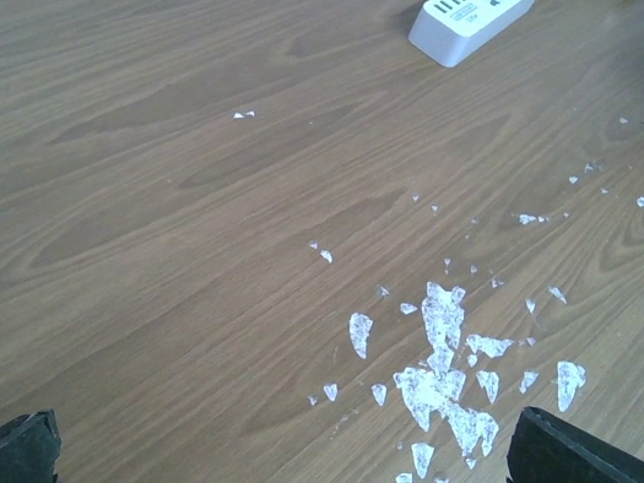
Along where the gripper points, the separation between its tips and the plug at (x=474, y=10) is 38.7 centimeters.
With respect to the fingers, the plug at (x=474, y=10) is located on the right.
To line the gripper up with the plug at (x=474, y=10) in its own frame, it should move 16.5 centimeters right and 9.7 centimeters up.
